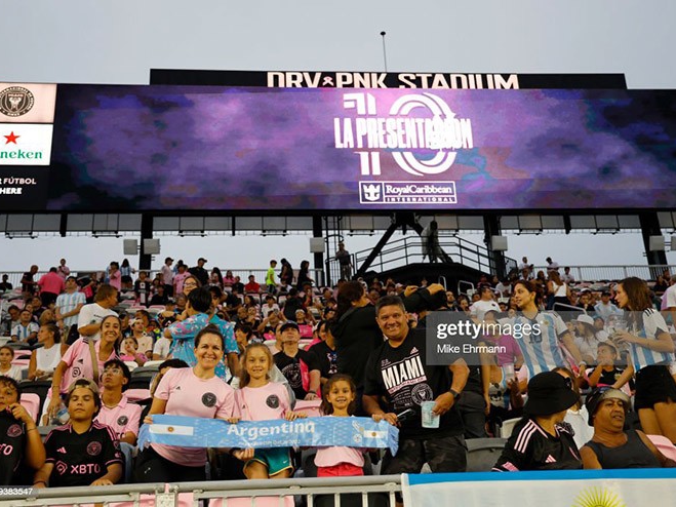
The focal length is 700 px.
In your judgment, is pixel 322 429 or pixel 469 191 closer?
pixel 322 429

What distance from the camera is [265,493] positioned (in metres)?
3.61

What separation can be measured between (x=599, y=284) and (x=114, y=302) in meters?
14.5

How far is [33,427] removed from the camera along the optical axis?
178 inches

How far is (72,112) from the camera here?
17653 millimetres

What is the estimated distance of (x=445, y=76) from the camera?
20.8m

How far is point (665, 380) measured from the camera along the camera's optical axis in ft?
16.6

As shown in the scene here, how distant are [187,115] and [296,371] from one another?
41.0 feet

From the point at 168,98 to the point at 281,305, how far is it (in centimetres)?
658

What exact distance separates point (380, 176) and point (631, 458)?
13657 millimetres

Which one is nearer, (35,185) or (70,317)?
(70,317)

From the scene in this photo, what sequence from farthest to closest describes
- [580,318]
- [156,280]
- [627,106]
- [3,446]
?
[627,106]
[156,280]
[580,318]
[3,446]

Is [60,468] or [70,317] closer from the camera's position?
[60,468]

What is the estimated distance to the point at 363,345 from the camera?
5.38 metres

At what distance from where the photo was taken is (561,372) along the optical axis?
538 centimetres

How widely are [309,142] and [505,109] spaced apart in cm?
540

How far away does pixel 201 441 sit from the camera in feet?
14.4

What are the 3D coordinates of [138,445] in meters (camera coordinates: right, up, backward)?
(-1.27, -1.23, -4.46)

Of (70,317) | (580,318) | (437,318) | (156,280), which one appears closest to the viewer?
(437,318)

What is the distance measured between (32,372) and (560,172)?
14119 millimetres

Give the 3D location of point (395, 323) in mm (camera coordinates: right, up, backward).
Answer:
(385, -471, -4649)

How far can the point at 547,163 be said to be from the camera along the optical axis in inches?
711

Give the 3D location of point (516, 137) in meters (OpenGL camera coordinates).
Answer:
(4.72, 3.08, -18.28)
